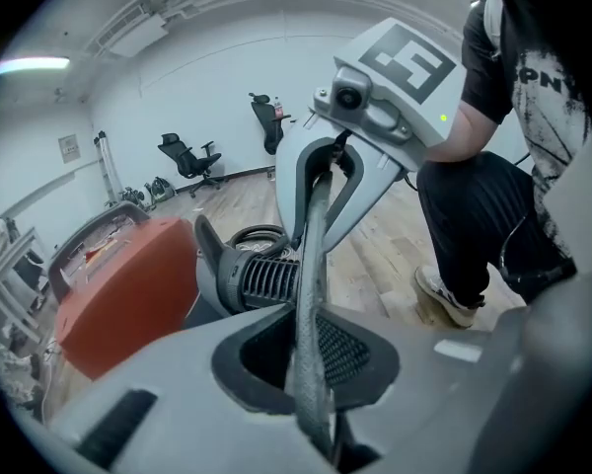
Taking depth into account, the spot at pixel (358, 240) and the spot at pixel (401, 276) are 0.9 ft apart.
The spot at pixel (358, 240) is at a depth of 2.3 ft.
The distance from the camera to the spot at pixel (392, 222) is 2.6 ft.
Between the spot at pixel (392, 222) and the spot at pixel (257, 166), the distance is 7.2 ft.
The distance between the lens and the spot at pixel (401, 276) is 1.7 ft.
The depth of the spot at pixel (204, 129) is 5.9 ft.
